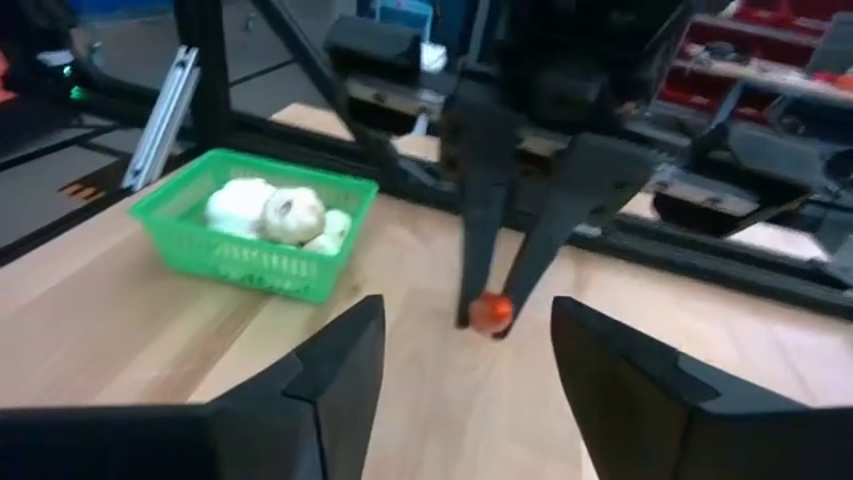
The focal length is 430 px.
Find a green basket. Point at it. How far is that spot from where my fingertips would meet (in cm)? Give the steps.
Where the fingertips would meet: at (471, 315), depth ≈ 10.9 cm
Green basket: at (285, 271), depth ≈ 30.6 cm
Forward = object depth − fingertip depth = 30.6 − 10.9 = 19.7 cm
Right of the fingertips ≈ -11.2 cm
Down from the fingertips ≈ 0.3 cm
Total distance = √(forward² + right² + down²) = √(19.7² + (-11.2)² + 0.3²) = 22.7 cm
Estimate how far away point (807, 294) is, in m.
0.42
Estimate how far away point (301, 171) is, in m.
0.37
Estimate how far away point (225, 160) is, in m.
0.38
